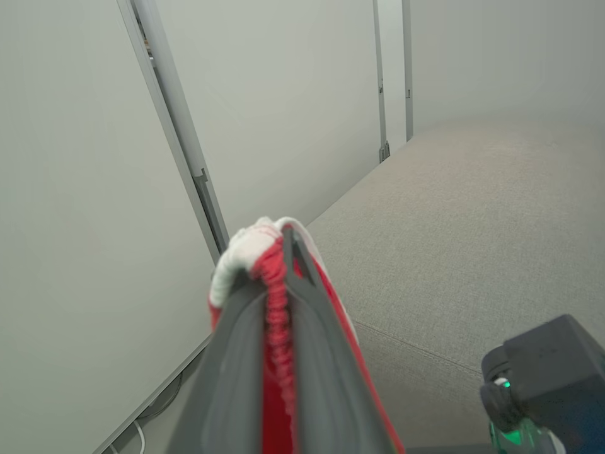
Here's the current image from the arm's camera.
Input: Measured from the camera, is point (125, 79) farther than point (63, 73)?
Options: Yes | No
Output: Yes
Input: Depth to point (195, 279), please.
Options: 117 cm | 77 cm
Output: 77 cm
Input: how much behind point (230, 134) is point (512, 134)
Options: 23 cm | 15 cm
Output: 15 cm
Input: Checking: how far is point (314, 198) from my camera right now?
Options: 220 cm | 115 cm | 420 cm
Output: 115 cm
